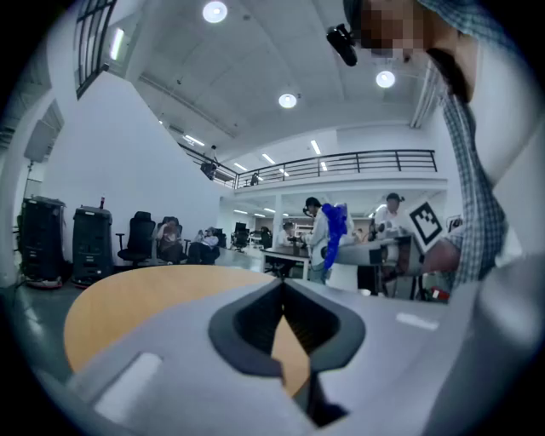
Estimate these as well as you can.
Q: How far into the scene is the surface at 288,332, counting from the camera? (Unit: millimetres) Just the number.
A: 303
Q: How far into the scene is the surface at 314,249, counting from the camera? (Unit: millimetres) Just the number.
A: 1417
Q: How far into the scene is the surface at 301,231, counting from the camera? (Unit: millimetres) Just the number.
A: 5781
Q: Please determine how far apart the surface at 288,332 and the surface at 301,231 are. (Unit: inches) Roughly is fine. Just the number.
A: 221
